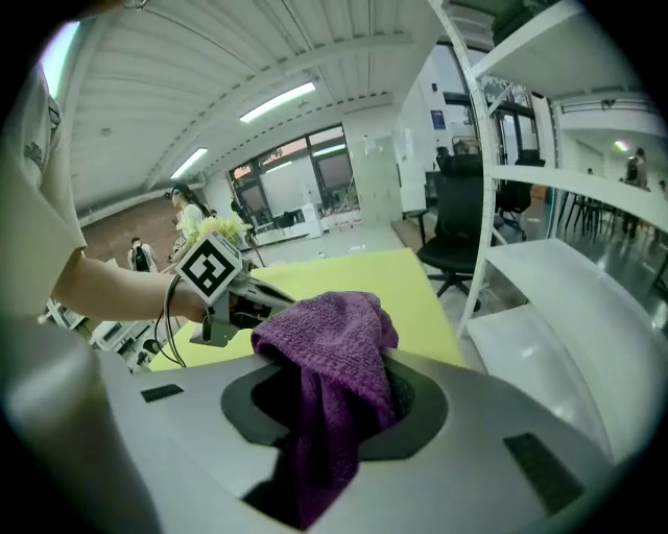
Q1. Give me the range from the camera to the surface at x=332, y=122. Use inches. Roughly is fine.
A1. About 111 in

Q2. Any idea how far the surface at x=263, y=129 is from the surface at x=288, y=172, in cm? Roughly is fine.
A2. About 123 cm

